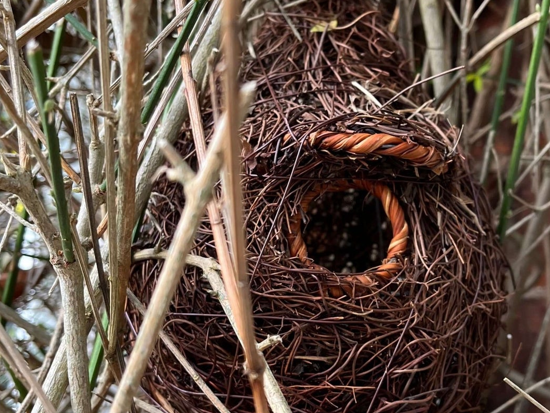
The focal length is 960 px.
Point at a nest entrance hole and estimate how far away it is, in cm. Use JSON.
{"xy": [346, 230], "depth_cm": 37.9}
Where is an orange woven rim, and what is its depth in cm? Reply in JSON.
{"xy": [381, 147], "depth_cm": 27.9}
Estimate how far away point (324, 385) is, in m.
0.273
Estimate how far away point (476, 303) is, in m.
0.296
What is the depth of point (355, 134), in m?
0.280
